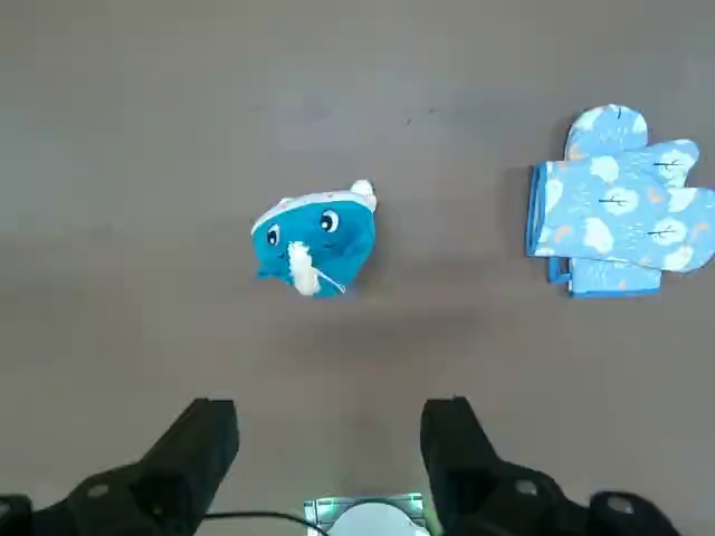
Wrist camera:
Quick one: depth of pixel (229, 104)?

58 centimetres.

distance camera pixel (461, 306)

64 centimetres.

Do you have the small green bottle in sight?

No.

